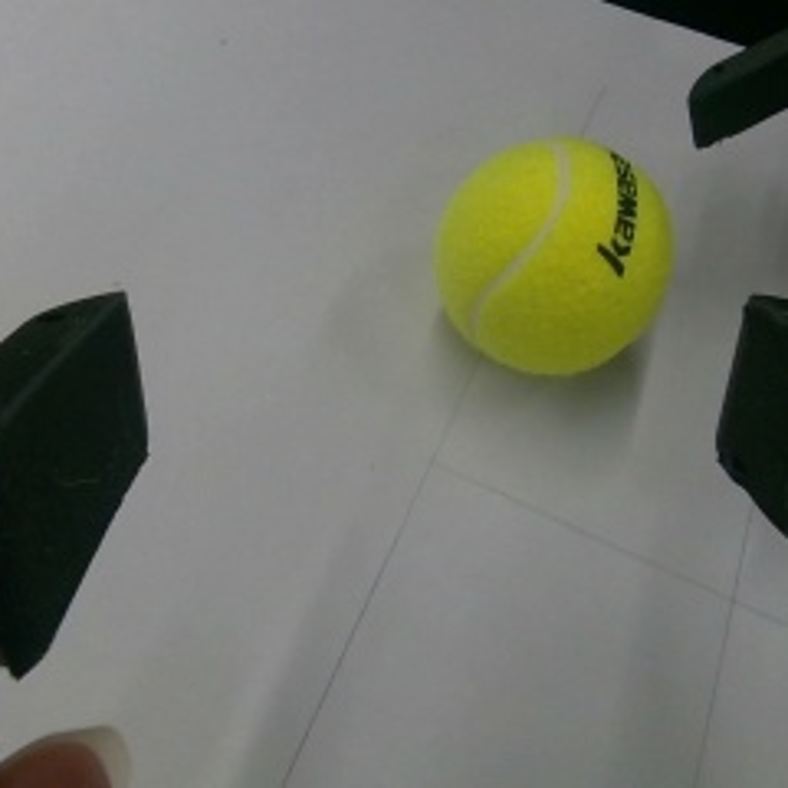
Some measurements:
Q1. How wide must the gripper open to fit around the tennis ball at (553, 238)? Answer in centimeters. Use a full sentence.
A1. The tennis ball at (553, 238) measures 6.1 centimeters across.

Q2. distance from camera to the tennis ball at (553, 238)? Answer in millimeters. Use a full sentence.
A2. Relative to the camera, the tennis ball at (553, 238) sits at a depth of 176 millimeters.

